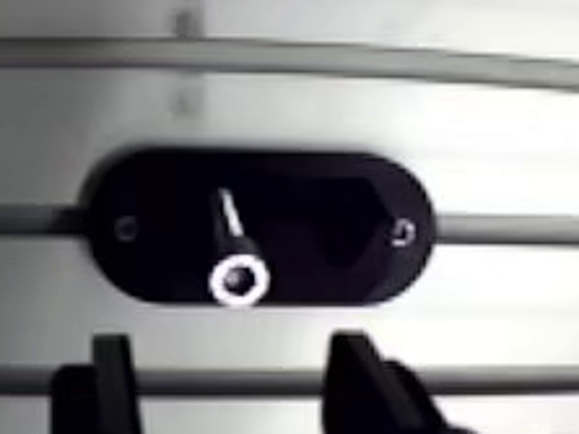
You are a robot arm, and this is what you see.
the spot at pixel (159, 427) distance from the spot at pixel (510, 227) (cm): 13.0
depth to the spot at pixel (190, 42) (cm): 29.4
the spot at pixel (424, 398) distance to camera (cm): 15.9
